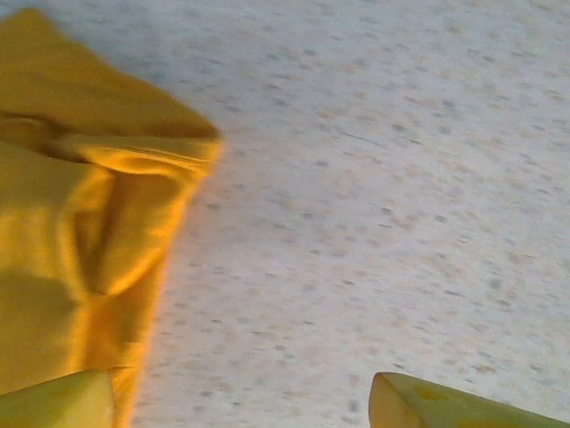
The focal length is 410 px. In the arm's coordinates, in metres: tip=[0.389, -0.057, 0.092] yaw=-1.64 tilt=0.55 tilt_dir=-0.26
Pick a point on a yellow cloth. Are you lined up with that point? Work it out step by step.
Yellow cloth: pixel (51, 169)
Going straight down, the gripper lands at: (219, 338)
Error right in the picture ≈ -0.058 m
Error up in the picture ≈ 0.062 m
Picture right, in the arm's axes = (cos(yaw), sin(yaw)) = (cos(-1.64), sin(-1.64)) = (-0.069, -0.998)
Picture up, in the arm's axes = (-sin(yaw), cos(yaw)) = (0.998, -0.069)
Move = error right × picture right + error up × picture up = -0.058 × (-0.069, -0.998) + 0.062 × (0.998, -0.069) = (0.066, 0.054) m
New position = tip + move = (0.389, -0.057) + (0.066, 0.054) = (0.455, -0.003) m
Length of the move = √(0.066² + 0.054²) = 0.085 m
Lined up (within 0.02 m)? 0.085 ≥ 0.02, so no
